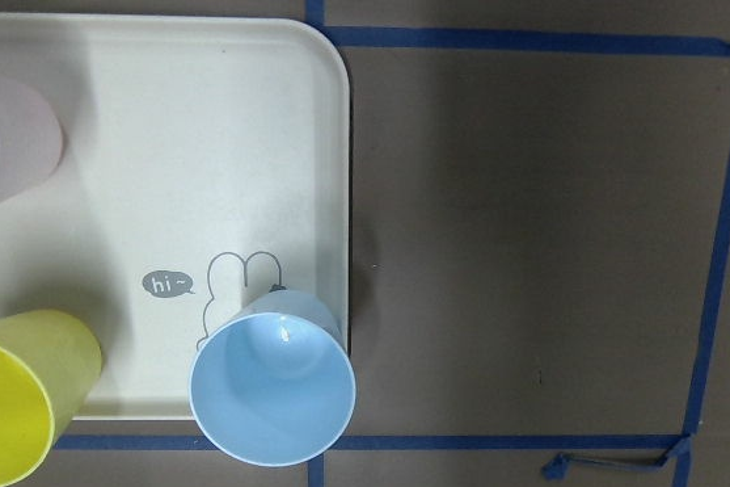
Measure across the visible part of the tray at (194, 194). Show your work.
True span ≈ 22.5 cm
Opposite edges: (152, 17), (152, 418)
Span in the image = 418 − 17 = 401 px
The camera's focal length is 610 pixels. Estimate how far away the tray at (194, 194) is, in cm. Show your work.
Distance = focal length × true span / span in the image = 610 × 22.5 / 401 = 34.2 cm
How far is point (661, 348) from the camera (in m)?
0.38
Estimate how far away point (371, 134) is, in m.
0.33
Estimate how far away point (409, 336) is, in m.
0.37
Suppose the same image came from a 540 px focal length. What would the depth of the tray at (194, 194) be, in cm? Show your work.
Distance = focal length × true span / span in the image = 540 × 22.5 / 401 = 30.3 cm
